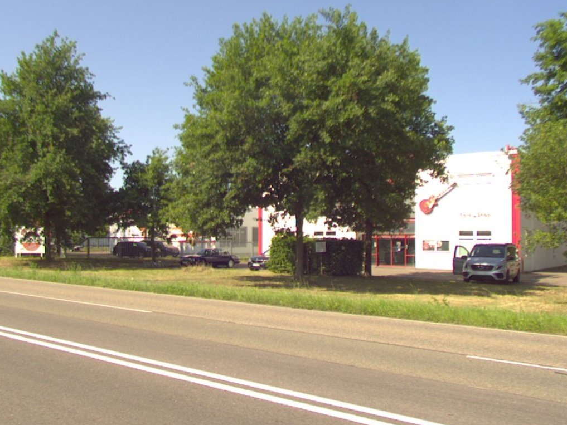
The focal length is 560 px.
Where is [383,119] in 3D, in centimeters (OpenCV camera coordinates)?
(345, -316, 2002)

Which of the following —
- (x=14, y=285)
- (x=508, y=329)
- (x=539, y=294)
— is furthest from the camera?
(x=539, y=294)

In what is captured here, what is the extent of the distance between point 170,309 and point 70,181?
73.5ft

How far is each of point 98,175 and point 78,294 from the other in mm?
24771

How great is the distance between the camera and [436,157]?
69.1 ft

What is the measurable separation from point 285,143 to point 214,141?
322cm

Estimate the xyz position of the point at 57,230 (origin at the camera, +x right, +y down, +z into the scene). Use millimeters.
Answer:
(-15937, 1218, 37732)

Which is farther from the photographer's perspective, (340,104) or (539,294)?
(539,294)

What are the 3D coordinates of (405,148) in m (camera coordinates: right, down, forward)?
(4.09, -2.12, 19.55)

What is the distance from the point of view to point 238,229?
2273 cm

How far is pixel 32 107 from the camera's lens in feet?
107

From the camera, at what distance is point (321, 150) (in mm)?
18467

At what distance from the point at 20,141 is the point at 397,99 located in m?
23.9

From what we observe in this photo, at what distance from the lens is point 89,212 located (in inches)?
1344

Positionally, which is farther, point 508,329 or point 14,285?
point 14,285

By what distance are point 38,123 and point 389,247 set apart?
91.6 feet

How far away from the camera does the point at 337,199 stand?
22918mm

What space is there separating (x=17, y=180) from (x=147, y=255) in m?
12.6

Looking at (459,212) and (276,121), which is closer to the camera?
(276,121)

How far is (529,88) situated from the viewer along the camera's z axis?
23.9m

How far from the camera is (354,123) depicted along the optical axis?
19817 mm

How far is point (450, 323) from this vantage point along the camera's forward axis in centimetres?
1057

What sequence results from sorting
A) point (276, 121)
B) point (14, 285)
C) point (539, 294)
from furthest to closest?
point (539, 294) > point (276, 121) > point (14, 285)
